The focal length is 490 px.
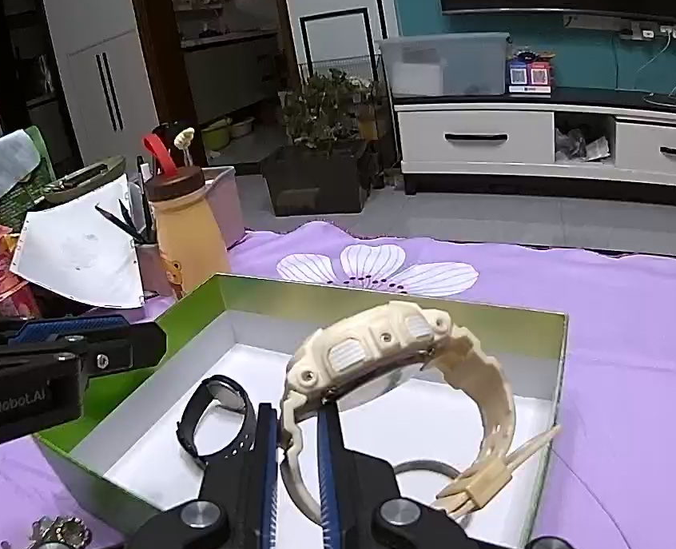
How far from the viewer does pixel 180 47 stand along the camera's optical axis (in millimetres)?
2603

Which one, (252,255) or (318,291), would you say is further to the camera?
(252,255)

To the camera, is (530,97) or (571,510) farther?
(530,97)

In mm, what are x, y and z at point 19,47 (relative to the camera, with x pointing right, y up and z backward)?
(-2595, 1934, -3142)

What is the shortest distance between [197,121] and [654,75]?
2.54 metres

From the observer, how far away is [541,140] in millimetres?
1652

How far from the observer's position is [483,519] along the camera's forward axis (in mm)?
240

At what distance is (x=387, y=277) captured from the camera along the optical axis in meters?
0.51

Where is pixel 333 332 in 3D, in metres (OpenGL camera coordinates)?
(-0.001, -0.015, -0.127)

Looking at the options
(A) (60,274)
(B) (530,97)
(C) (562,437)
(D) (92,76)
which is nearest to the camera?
(C) (562,437)

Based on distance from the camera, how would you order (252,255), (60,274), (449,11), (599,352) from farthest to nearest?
(449,11) > (252,255) > (60,274) > (599,352)

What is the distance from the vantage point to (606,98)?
5.197 ft

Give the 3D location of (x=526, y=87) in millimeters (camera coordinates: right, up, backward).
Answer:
(717, 705, -1670)

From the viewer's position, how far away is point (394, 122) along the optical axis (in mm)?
1833

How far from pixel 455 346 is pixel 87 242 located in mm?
512

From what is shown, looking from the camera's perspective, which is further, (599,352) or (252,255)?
(252,255)

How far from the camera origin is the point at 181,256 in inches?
18.73

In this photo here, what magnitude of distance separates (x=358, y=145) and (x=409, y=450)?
5.541 ft

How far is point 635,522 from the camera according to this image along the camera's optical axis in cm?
21.6

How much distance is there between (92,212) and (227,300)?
0.28 m

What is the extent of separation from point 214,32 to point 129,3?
1539mm

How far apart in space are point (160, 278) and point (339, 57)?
183.5 centimetres

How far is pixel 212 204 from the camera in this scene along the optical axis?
1.912ft
